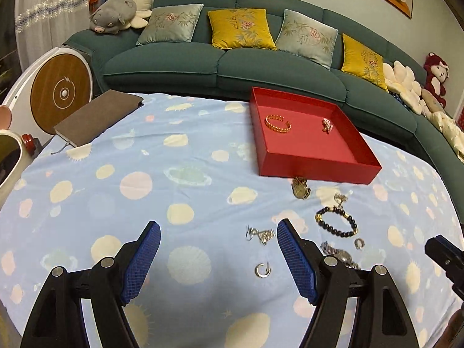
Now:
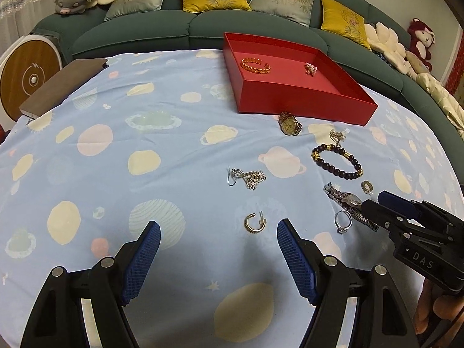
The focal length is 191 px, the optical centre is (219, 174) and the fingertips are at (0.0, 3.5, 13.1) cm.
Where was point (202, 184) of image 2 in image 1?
[226, 237]
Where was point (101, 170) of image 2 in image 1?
[143, 215]
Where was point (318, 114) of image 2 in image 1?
[327, 177]
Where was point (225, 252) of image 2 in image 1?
[238, 289]
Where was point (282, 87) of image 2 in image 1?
[296, 157]
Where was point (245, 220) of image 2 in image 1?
[256, 268]
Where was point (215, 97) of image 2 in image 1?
[241, 157]
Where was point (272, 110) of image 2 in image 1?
[288, 174]
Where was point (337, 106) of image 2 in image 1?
[343, 170]
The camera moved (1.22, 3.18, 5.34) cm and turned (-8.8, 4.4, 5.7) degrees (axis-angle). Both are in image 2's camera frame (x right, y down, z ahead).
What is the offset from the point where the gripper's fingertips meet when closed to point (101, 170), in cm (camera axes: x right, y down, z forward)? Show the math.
Same point in image 1: (143, 215)
Lens distortion: too large to triangulate
Estimated depth ≈ 17.4 cm
Right of the camera ≈ -12.4 cm
Down from the camera ≈ -0.4 cm
Offset = (right, down, depth) − fingertips = (-12.4, -0.4, 17.4) − (0.0, 3.5, 13.1) = (-12.4, -3.9, 4.3) cm
Is that point where the fingertips would close? no
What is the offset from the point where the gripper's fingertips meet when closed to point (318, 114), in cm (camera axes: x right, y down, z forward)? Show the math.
Same point in image 1: (327, 177)
Lens distortion: too large to triangulate
Estimated depth ≈ 24.2 cm
Right of the camera ≈ 14.5 cm
Down from the camera ≈ -8.8 cm
Offset = (right, down, depth) − fingertips = (14.5, -8.8, 24.2) − (0.0, 3.5, 13.1) = (14.5, -12.3, 11.1) cm
Is that point where the fingertips would close? no
